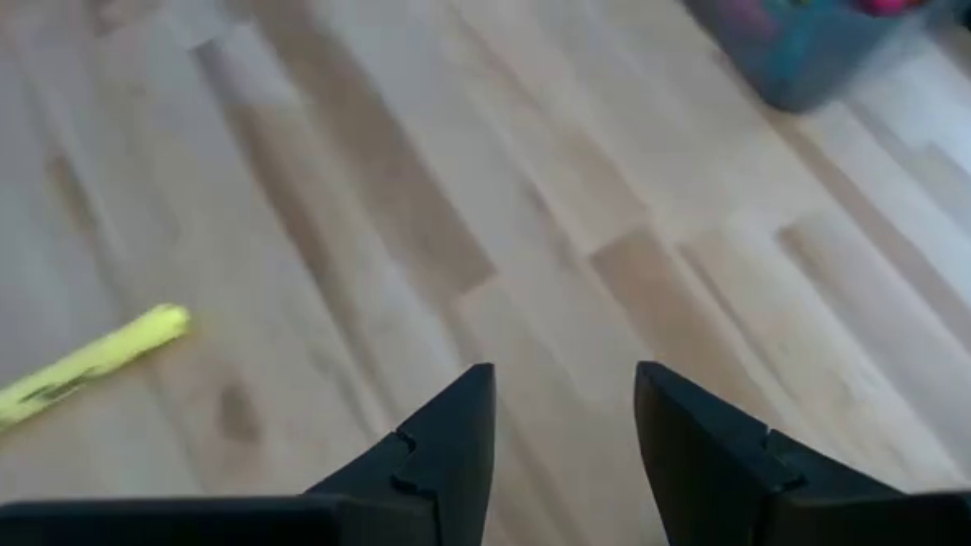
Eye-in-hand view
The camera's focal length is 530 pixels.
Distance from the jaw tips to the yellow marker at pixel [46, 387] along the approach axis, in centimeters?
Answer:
roughly 12.8 centimeters
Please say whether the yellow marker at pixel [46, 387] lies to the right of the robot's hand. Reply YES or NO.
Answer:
NO
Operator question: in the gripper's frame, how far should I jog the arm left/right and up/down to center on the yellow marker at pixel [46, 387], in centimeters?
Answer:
left by 24.6 centimeters; down by 7.8 centimeters
